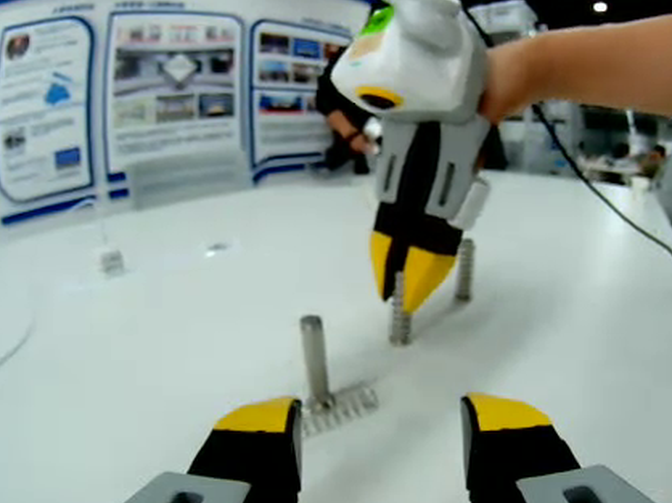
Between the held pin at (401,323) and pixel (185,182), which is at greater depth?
When the held pin at (401,323) and pixel (185,182) are compared by camera distance, the farther is pixel (185,182).
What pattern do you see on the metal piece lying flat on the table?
It has a row of repeated coils, like a spring.
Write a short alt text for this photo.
A hand-held gripper with yellow tips reaches down to a small metal part on a white table.
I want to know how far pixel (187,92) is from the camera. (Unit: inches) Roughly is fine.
Measured from the camera, pixel (187,92) is 72 inches away.
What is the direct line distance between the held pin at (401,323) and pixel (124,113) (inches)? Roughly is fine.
The distance separating the held pin at (401,323) and pixel (124,113) is roughly 82 inches.
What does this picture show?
Seen from between two yellow-tipped gripper fingers, a white table holds a few small metal parts, with another gripper held over one of them and display panels on the wall behind.
